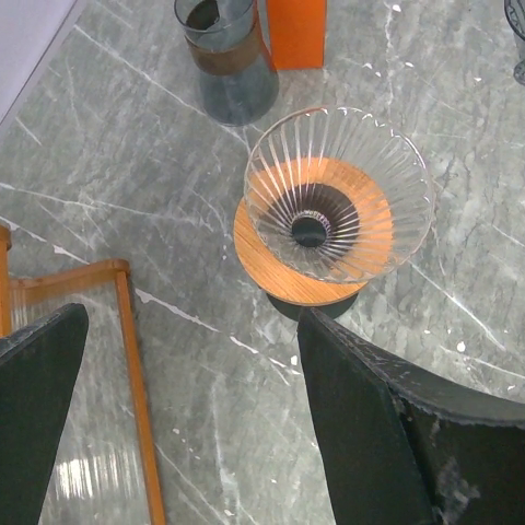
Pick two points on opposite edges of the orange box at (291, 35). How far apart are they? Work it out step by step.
Actual span: about 5.4 cm
Opposite edges: (270, 35), (325, 35)
Span in pixels = 325 - 270 = 55 px
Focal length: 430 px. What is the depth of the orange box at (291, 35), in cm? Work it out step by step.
Distance = focal length * actual span / span in pixels = 430 * 5.4 / 55 = 42.2 cm
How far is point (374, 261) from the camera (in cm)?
25.7
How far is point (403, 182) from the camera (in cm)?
23.8
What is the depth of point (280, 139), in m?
0.238
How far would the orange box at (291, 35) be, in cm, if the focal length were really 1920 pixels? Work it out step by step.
Distance = focal length * actual span / span in pixels = 1920 * 5.4 / 55 = 188.5 cm
